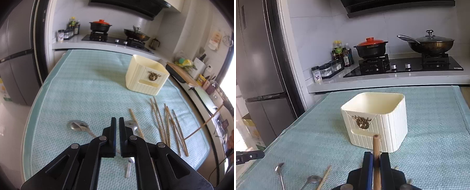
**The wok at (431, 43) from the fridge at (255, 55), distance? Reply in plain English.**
~132.4 centimeters

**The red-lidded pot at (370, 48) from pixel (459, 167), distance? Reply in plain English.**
~94.1 centimeters

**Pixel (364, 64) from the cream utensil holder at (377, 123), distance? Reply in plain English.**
~81.2 centimeters

